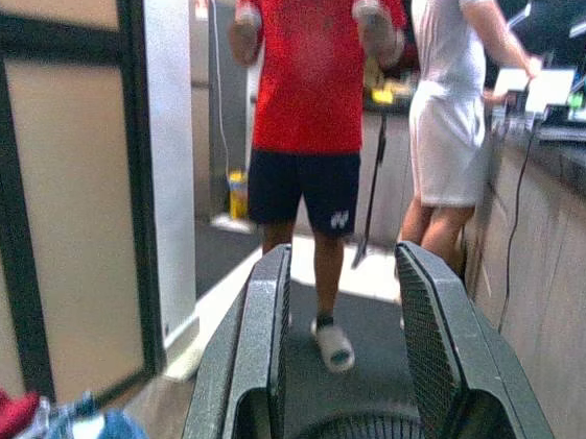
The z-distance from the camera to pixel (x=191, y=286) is 1429 millimeters.
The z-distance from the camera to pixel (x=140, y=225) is 1160 millimeters.
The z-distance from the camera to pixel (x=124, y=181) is 1094 millimeters.
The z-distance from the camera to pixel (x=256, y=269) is 94 millimeters.
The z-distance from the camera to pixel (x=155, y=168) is 1156 millimeters.
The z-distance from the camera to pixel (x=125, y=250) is 1138 millimeters.
